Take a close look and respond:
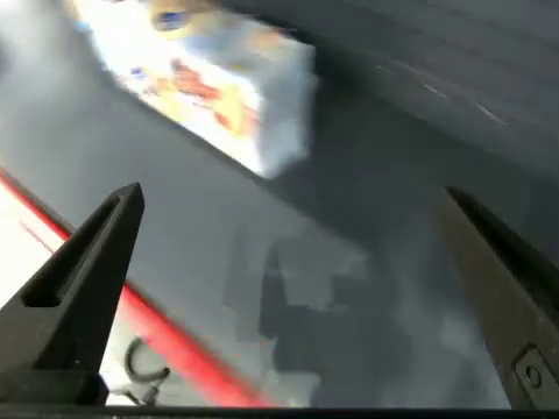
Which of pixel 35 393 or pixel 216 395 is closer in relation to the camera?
pixel 35 393

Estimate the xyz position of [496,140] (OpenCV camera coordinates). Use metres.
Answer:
(0.189, -0.060, 0.344)

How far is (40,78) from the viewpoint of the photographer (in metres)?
0.44

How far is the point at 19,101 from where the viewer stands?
1.387 feet

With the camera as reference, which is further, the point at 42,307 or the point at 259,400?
the point at 259,400

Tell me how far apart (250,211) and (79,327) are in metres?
0.27

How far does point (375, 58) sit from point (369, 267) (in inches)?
7.53

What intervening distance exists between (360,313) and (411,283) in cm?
4.8

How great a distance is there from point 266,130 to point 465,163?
0.607 ft

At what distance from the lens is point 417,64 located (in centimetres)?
33.5

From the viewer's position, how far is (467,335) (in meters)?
0.29

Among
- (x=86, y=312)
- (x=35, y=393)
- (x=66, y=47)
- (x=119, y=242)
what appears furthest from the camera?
(x=66, y=47)

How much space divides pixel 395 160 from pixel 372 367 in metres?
0.18

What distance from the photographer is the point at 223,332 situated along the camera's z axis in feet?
0.97

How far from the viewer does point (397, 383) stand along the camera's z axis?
27.6cm

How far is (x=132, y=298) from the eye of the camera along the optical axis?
1.024ft

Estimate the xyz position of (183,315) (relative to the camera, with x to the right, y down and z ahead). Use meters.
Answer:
(-0.077, 0.086, 0.303)

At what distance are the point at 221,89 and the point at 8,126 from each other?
0.28 m

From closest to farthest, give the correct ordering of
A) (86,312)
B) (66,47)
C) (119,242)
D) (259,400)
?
(86,312), (119,242), (259,400), (66,47)

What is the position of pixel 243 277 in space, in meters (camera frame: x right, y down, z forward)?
(-0.029, 0.057, 0.316)

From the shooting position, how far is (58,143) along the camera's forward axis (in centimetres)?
39.1

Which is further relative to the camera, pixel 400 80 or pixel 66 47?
pixel 66 47

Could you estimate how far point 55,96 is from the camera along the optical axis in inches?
16.71
